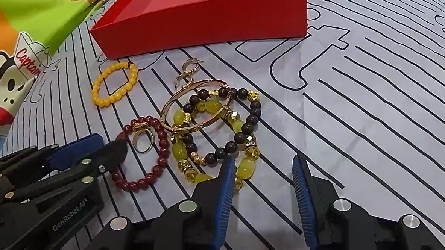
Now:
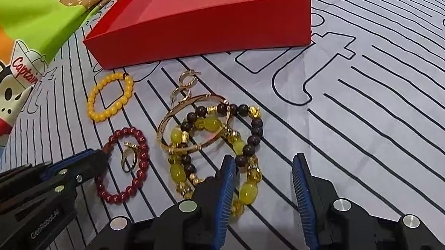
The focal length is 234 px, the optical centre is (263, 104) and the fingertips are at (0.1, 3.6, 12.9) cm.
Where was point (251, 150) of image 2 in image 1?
[250, 129]
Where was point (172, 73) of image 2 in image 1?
[176, 62]
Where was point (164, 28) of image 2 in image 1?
[170, 19]
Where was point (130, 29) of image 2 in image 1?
[135, 19]
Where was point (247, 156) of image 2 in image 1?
[245, 134]
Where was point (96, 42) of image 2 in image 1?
[102, 33]
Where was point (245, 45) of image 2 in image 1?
[245, 36]
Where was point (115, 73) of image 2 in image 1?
[120, 62]
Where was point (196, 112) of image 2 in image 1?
[198, 95]
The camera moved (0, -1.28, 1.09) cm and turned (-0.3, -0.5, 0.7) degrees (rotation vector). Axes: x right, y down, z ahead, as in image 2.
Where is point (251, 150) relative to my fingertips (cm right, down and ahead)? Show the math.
Same point in image 1: (250, 129)
Lens distortion: small
Without the rotation = (250, 129) rotated by (0.3, 0.5, -0.7) degrees = (252, 128)
Parallax in y = 128 - 150 = -22 px
Pixels from centre = 128 - 104 = 24 px
Depth = (focal length · move down - pixels from centre · move ahead) / parallax = (234 · (-1.28) - 24 · 1.09) / (-22) = (-299.52 - 26.16) / (-22) = -325.68 / (-22) = 14.8 cm
Right of the camera = (x - centre x) · depth / focal length = (251 - 263) · 14.8 / 234 = -0.8 cm
Down from the camera = (y - centre y) · depth / focal length = (150 - 104) · 14.8 / 234 = 2.9 cm
From the fingertips = (right, down, depth) - fingertips = (-0.8, 2.9, 14.8) - (0.1, 3.6, 12.9) = (-0.9, -0.7, 1.9) cm
If I closed now, would that point be between the fingertips? no
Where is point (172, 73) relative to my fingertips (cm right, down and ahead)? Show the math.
Same point in image 1: (176, 62)
Lens distortion: too large to triangulate
Estimated depth ≈ 20.8 cm
Right of the camera ≈ -8.6 cm
Down from the camera ≈ -2.9 cm
From the fingertips = (right, down, depth) - fingertips = (-8.6, -2.9, 20.8) - (0.1, 3.6, 12.9) = (-8.7, -6.5, 7.9) cm
If I closed now, would that point be between the fingertips? no
